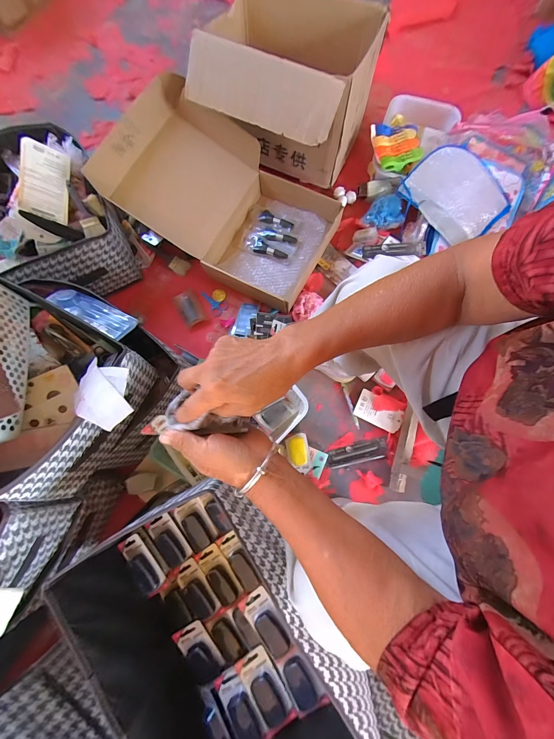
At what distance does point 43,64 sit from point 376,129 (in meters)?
1.129

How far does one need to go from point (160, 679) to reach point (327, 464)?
491 millimetres

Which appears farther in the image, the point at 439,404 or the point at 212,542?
the point at 212,542

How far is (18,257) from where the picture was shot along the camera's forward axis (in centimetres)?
70.3

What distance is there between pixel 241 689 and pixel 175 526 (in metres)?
0.281

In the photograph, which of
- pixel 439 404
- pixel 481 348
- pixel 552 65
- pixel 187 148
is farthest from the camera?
pixel 552 65

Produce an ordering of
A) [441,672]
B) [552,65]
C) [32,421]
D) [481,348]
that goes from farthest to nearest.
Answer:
[552,65] > [32,421] > [481,348] > [441,672]

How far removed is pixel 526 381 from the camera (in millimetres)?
209

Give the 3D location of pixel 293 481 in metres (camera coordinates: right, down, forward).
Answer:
(0.016, 0.110, 0.282)

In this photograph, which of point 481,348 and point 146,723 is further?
point 146,723

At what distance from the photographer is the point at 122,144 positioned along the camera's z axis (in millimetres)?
688

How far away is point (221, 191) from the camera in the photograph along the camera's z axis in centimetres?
82.4

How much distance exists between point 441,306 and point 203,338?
649 millimetres

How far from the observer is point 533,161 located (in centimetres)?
81.3

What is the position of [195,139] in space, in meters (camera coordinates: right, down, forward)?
(-0.214, -0.602, 0.752)

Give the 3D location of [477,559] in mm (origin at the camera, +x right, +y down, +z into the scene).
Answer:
(147, 139, 213)

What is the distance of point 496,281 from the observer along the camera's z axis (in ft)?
0.785

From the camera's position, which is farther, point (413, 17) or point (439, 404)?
point (413, 17)

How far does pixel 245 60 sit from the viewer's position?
62.7 cm

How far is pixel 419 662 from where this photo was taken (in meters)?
0.208

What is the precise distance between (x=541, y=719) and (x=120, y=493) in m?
0.795

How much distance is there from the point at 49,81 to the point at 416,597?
163.3 centimetres

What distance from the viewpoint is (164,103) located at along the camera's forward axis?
711 mm
